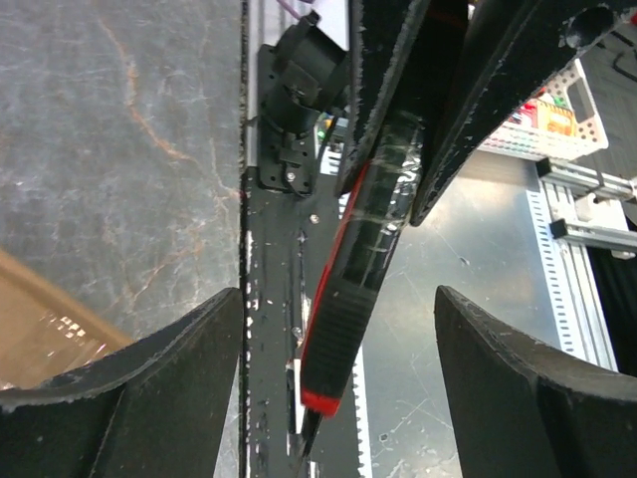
required lateral move for the cardboard at <5, 333>	left
the cardboard at <5, 333> forward offset from the fingertips along the approach axis	0.5 cm
